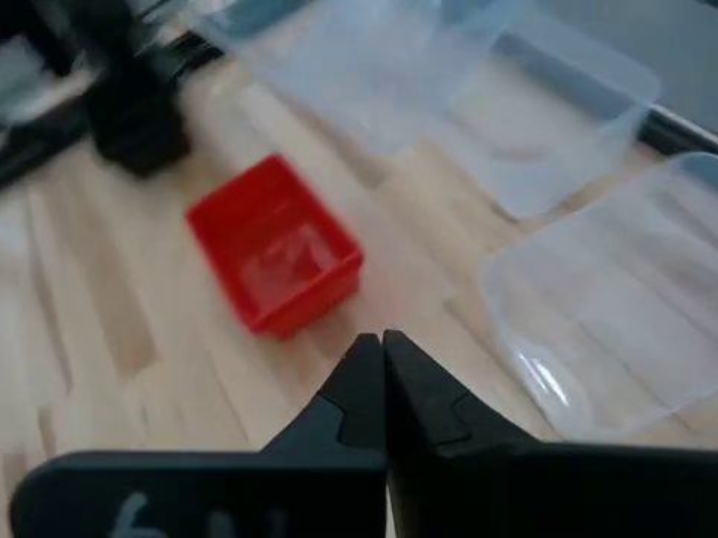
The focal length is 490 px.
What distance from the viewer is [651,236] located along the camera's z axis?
1.397 feet

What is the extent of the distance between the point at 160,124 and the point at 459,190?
352 millimetres

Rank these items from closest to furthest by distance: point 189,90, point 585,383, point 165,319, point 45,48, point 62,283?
point 585,383 → point 165,319 → point 62,283 → point 189,90 → point 45,48

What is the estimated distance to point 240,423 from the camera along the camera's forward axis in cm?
40.8

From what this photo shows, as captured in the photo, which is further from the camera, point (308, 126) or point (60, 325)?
point (308, 126)

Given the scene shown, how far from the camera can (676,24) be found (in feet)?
5.718

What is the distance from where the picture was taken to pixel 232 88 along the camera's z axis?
0.669 meters

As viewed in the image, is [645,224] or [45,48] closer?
[645,224]

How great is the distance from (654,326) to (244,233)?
1.217ft

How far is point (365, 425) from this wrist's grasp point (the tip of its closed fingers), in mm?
43

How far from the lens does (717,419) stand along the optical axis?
0.345 meters

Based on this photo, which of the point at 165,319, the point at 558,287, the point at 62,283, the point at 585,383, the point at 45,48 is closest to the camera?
the point at 585,383

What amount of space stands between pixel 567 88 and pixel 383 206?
8.58 inches

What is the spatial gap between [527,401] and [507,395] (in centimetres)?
1.4

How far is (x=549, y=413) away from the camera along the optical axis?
0.367 m

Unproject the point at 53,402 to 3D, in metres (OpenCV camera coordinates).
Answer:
(-0.300, 0.131, 0.456)

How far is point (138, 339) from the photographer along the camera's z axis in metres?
0.475

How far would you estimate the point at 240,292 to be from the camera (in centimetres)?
45.4

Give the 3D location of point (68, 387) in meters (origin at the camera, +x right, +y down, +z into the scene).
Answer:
(-0.288, 0.118, 0.461)

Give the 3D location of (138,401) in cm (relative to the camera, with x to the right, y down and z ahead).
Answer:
(-20.5, 12.3, 43.8)

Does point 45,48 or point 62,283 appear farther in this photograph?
point 45,48

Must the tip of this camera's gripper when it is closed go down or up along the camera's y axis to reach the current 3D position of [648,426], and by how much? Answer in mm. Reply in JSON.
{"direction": "down", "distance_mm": 91}

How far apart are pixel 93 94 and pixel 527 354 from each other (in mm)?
627

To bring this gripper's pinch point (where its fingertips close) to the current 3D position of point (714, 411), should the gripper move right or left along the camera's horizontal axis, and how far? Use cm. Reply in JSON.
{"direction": "right", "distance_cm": 24.0}

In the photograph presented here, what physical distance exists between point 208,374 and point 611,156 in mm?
428

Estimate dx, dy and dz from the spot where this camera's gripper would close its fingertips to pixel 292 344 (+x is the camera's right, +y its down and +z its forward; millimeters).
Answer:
(-64, 49, 328)

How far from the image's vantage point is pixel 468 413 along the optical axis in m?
0.069
